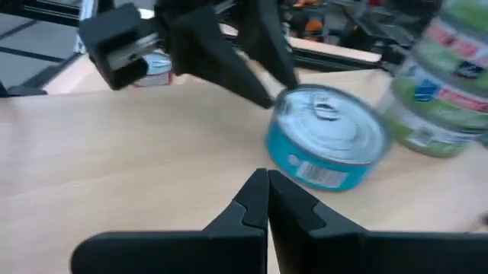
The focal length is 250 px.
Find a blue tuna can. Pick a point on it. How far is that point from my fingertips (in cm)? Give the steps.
Where the fingertips would meet: pixel (269, 179), depth ≈ 10.9 cm
Blue tuna can: pixel (329, 141), depth ≈ 15.6 cm
Ahead = object depth − fingertip depth = 15.6 − 10.9 = 4.7 cm
Right of the fingertips ≈ 4.3 cm
Down from the fingertips ≈ -1.6 cm
Total distance = √(ahead² + right² + down²) = √(4.7² + 4.3² + (-1.6)²) = 6.6 cm
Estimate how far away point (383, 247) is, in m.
0.035
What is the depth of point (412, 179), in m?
0.187
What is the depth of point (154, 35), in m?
0.164
